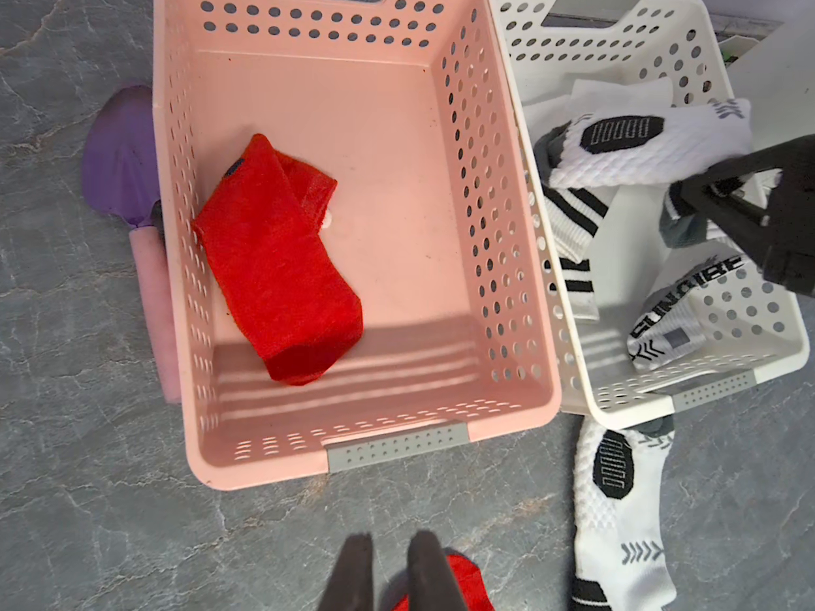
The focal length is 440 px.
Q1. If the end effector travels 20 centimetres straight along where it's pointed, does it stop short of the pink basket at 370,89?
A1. yes

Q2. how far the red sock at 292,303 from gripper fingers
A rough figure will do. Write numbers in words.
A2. twenty-one centimetres

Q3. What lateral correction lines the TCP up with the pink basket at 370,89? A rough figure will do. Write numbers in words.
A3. one centimetre left

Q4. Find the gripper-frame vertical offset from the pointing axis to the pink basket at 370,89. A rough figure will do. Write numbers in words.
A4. eight centimetres up

